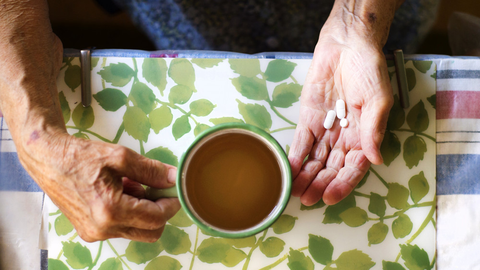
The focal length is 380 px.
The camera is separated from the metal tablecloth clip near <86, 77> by 0.34 m.
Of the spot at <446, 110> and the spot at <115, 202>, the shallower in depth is the spot at <115, 202>.
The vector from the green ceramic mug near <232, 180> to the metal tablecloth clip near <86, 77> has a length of 0.16 m.
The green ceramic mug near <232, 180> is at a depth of 0.31 m.
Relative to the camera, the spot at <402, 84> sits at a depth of 0.35 m.
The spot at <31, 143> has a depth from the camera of 0.30 m.
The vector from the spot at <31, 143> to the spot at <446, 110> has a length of 0.36 m.
